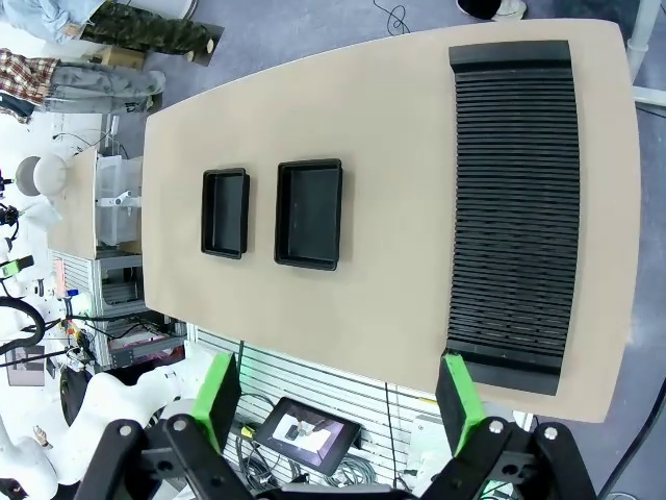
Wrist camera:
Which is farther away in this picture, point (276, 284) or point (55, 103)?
Point (55, 103)
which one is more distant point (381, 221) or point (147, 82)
Point (147, 82)
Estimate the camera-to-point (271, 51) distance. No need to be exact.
About 1.8 metres
